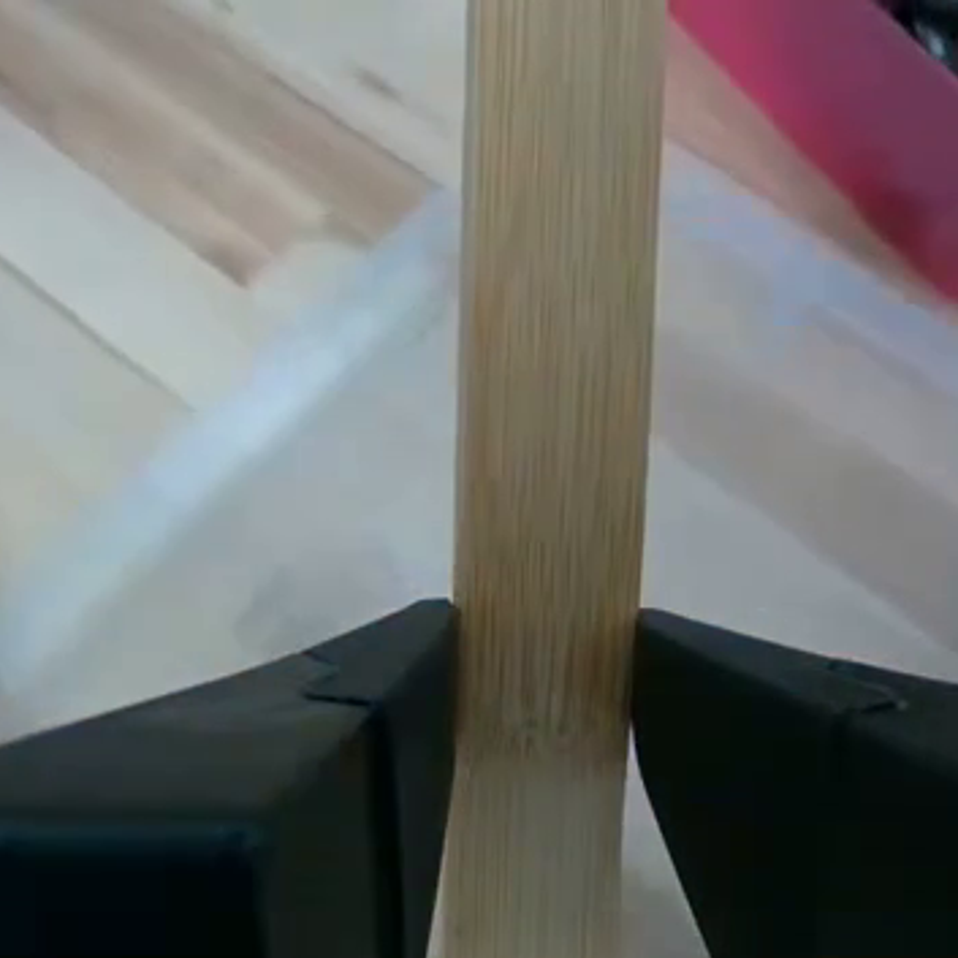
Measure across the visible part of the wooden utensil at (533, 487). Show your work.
Actual size ≈ 2.1 cm
Endpoints: (458, 485), (645, 491)
Apparent size = √((645 - 458)² + (491 - 485)²) = 187 px
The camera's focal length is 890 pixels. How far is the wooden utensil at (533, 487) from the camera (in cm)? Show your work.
Distance from the camera = focal length · actual size / apparent size = 890 · 2.1 / 187 = 10.0 cm
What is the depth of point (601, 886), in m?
0.104
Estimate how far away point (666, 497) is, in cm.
27.8
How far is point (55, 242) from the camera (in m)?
0.305
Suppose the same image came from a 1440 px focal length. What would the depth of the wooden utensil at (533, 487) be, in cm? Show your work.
Distance from the camera = focal length · actual size / apparent size = 1440 · 2.1 / 187 = 16.2 cm
